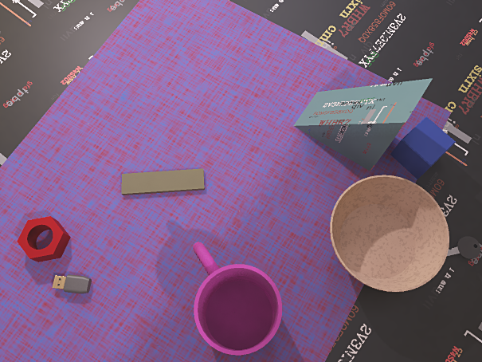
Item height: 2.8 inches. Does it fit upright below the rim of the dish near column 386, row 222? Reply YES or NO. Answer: NO
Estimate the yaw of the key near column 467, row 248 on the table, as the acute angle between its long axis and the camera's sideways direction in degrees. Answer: 3 degrees
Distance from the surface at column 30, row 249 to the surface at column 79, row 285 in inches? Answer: 2.3 inches
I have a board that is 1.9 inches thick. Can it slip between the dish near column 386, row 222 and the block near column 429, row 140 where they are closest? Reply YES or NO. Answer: NO
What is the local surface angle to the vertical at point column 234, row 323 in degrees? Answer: 90 degrees
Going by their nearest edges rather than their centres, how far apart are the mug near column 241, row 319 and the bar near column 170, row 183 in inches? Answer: 2.9 inches
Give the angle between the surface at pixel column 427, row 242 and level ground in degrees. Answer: 65 degrees
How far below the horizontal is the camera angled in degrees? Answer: 70 degrees
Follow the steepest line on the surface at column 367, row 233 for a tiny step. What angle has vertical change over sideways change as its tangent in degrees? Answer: 0 degrees
